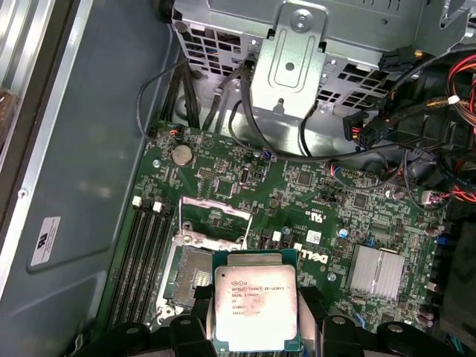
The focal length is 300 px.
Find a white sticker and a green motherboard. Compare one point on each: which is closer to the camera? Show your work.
White sticker: at (43, 248), depth ≈ 18.1 cm
Green motherboard: at (300, 208), depth ≈ 28.9 cm
Depths: 18.1 < 28.9
Closer to the camera: white sticker
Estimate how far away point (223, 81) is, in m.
0.30
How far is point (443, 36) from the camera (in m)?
0.19
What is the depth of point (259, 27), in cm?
22.0
